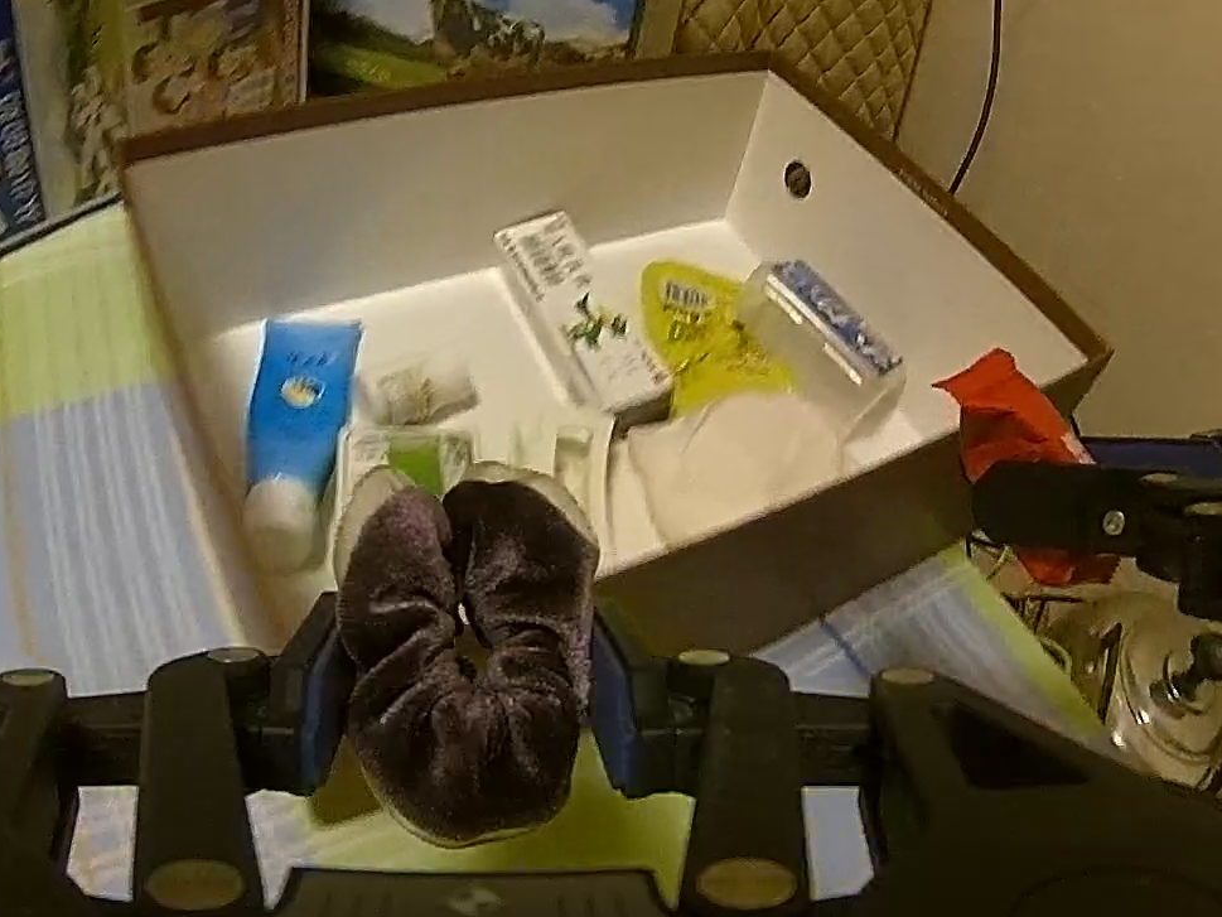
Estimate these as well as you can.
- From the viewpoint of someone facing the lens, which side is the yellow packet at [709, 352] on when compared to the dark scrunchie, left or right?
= left
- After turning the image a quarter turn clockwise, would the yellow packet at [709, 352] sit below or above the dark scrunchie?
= below
